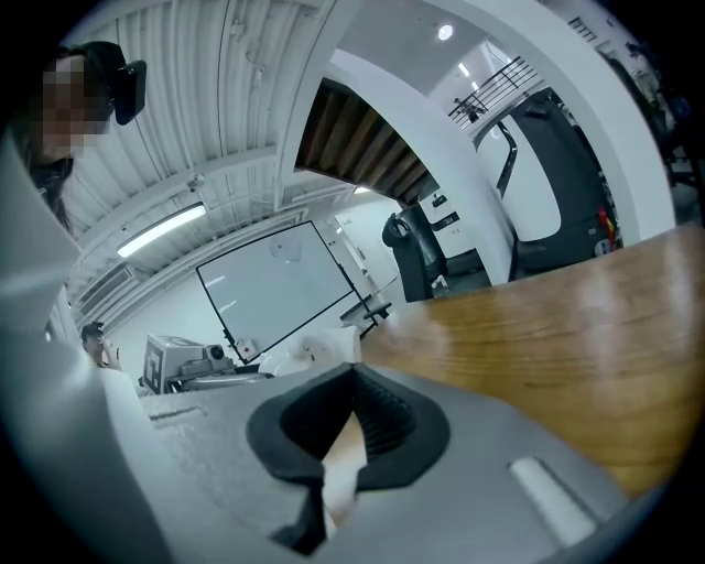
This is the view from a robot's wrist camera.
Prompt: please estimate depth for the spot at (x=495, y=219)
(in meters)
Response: Approx. 1.031 m

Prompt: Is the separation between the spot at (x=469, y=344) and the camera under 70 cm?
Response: Yes

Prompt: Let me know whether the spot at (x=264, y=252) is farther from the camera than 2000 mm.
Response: No

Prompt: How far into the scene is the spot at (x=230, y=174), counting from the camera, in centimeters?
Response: Approx. 163.2 cm

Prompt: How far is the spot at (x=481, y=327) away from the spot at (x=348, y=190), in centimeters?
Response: Approx. 366.1 cm

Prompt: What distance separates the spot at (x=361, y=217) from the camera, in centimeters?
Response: Approx. 388.3 cm

